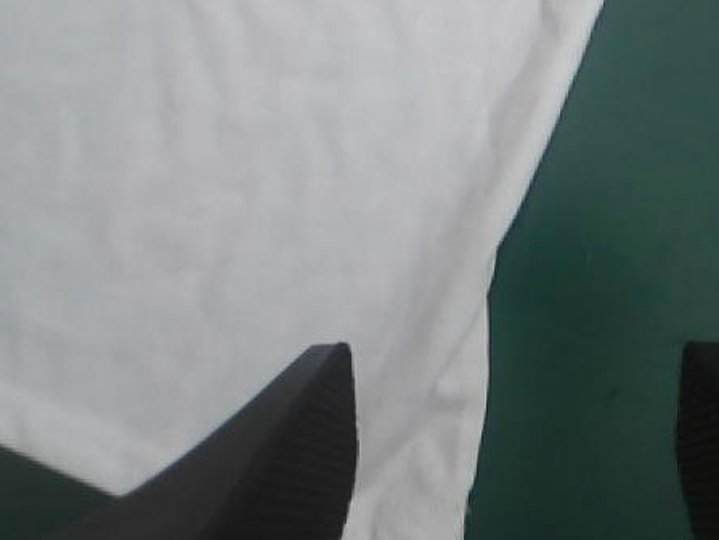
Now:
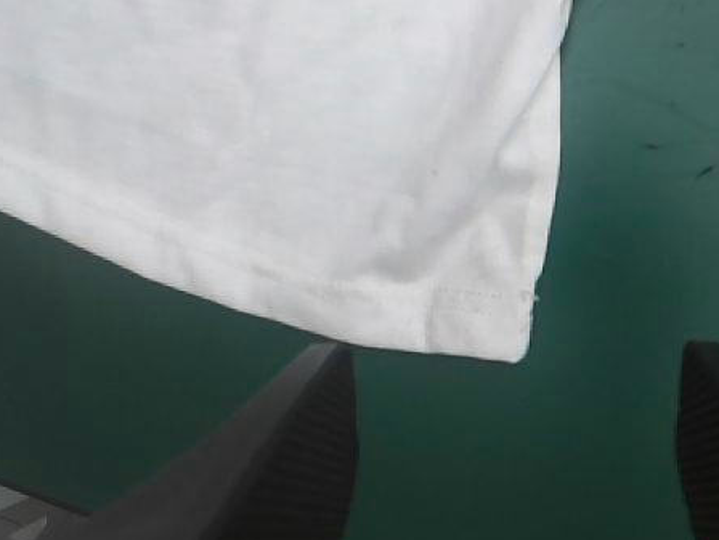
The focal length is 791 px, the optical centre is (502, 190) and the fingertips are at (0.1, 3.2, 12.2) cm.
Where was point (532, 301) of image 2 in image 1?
[464, 513]
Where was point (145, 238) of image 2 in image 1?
[114, 457]
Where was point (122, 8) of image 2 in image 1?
[95, 252]
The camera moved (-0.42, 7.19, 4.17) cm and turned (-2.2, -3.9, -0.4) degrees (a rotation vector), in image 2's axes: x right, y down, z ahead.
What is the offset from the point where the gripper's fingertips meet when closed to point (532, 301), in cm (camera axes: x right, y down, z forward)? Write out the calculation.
Same point in image 1: (464, 513)
Lens distortion: small
Corrected for the turn = (464, 513) rotated by (2.2, 3.9, 0.4) degrees = (516, 478)
Disparity in y = 478 - 301 = 177 px
Pixels from centre = 478 - 190 = 288 px
Depth = (focal length * move down - pixels from centre * move ahead) / disparity = (791 * 7.19 - 288 * 4.17) / 177 = (5687.29 - 1200.96) / 177 = 4486.33 / 177 = 25.3 cm
Right of the camera = (x - centre x) * depth / focal length = (532 - 502) * 25.3 / 791 = 1.0 cm
Down from the camera = (y - centre y) * depth / focal length = (301 - 190) * 25.3 / 791 = 3.6 cm
Offset = (right, down, depth) - fingertips = (1.0, 3.6, 25.3) - (0.1, 3.2, 12.2) = (0.9, 0.4, 13.1) cm
Would the fingertips close on that exact spot? no
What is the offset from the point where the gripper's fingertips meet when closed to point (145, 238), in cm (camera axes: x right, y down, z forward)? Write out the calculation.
Same point in image 1: (114, 457)
Lens distortion: small
Corrected for the turn = (114, 457) rotated by (2.2, 3.9, 0.4) degrees = (181, 414)
Disparity in y = 414 - 238 = 176 px
Pixels from centre = 414 - 190 = 224 px
Depth = (focal length * move down - pixels from centre * move ahead) / disparity = (791 * 7.19 - 224 * 4.17) / 176 = (5687.29 - 934.08) / 176 = 4753.21 / 176 = 27.0 cm
Right of the camera = (x - centre x) * depth / focal length = (145 - 502) * 27.0 / 791 = -12.2 cm
Down from the camera = (y - centre y) * depth / focal length = (238 - 190) * 27.0 / 791 = 1.6 cm
Offset = (right, down, depth) - fingertips = (-12.2, 1.6, 27.0) - (0.1, 3.2, 12.2) = (-12.3, -1.6, 14.8) cm
Would the fingertips close on that exact spot? no
